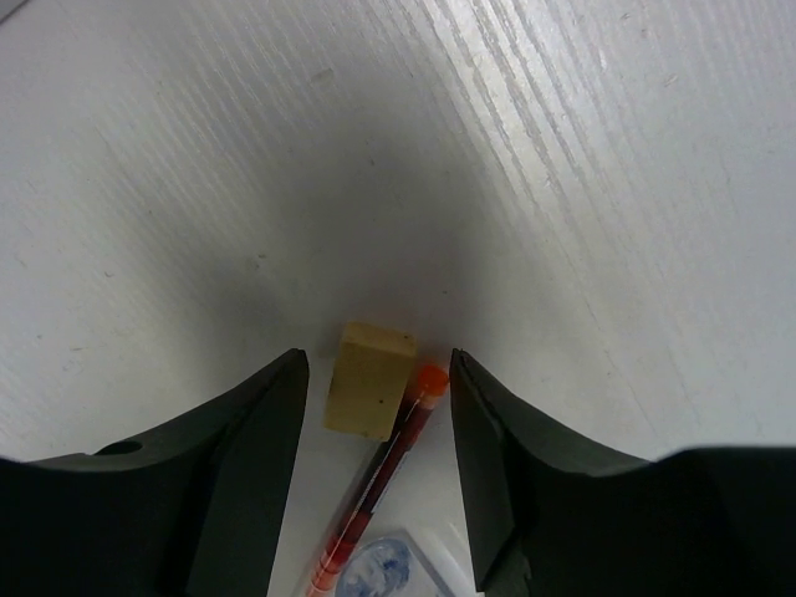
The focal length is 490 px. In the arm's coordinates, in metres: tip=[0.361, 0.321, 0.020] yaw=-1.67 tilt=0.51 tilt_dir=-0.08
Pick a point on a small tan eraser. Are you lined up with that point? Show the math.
Small tan eraser: at (374, 363)
Going straight down, the gripper lands at: (377, 359)
Offset right in the picture ≈ 0.000 m
Offset up in the picture ≈ 0.003 m
Picture right, in the arm's axes = (cos(yaw), sin(yaw)) = (cos(-1.67), sin(-1.67)) = (-0.099, -0.995)
Picture up, in the arm's axes = (-sin(yaw), cos(yaw)) = (0.995, -0.099)
Move = offset right × picture right + offset up × picture up = 0.000 × (-0.099, -0.995) + 0.003 × (0.995, -0.099) = (0.003, 0.000) m
New position = tip + move = (0.361, 0.321) + (0.003, 0.000) = (0.364, 0.321) m
Distance to move = √(0.003² + 0.000²) = 0.003 m
Lined up (within 0.02 m)? 0.003 < 0.02, so yes
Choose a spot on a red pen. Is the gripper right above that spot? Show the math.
Red pen: at (421, 397)
Going straight down, the gripper lands at: (377, 359)
Offset right in the picture ≈ 0.013 m
Offset up in the picture ≈ -0.014 m
Picture right, in the arm's axes = (cos(yaw), sin(yaw)) = (cos(-1.67), sin(-1.67)) = (-0.099, -0.995)
Picture up, in the arm's axes = (-sin(yaw), cos(yaw)) = (0.995, -0.099)
Move = offset right × picture right + offset up × picture up = 0.013 × (-0.099, -0.995) + (-0.014) × (0.995, -0.099) = (-0.015, -0.012) m
New position = tip + move = (0.361, 0.321) + (-0.015, -0.012) = (0.346, 0.309) m
Distance to move = √((-0.015)² + (-0.012)²) = 0.019 m
Lined up (within 0.02 m)? 0.019 < 0.02, so yes
